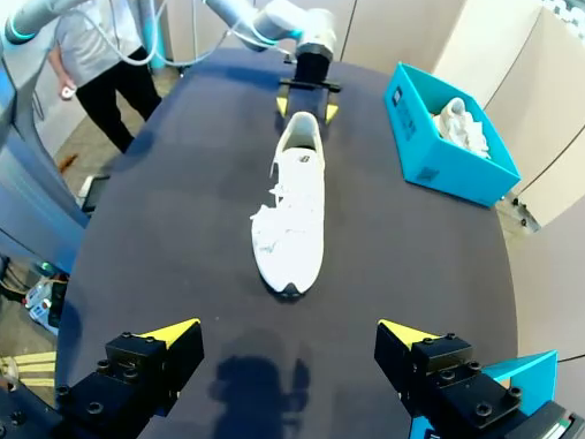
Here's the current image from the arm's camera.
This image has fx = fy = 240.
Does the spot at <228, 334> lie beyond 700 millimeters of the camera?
No
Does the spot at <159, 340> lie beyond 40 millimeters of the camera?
Yes
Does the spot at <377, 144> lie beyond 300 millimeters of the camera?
Yes
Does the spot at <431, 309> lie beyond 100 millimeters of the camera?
Yes
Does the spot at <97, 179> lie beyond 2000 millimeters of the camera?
No
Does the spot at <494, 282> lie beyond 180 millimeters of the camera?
Yes
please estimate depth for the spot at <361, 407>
273 millimeters
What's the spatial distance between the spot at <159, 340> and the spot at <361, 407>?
343 millimeters
